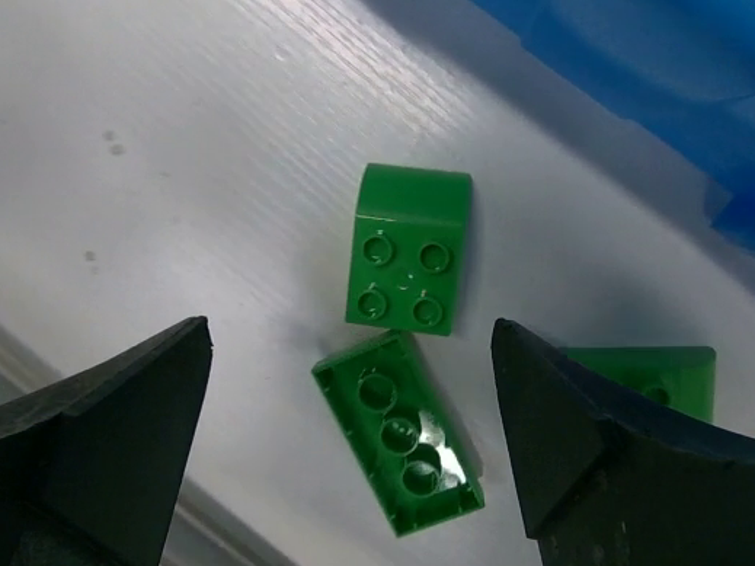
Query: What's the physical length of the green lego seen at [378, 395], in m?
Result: 0.065 m
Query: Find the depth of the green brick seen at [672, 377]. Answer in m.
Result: 0.162 m
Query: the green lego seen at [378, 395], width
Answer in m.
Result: 0.032 m
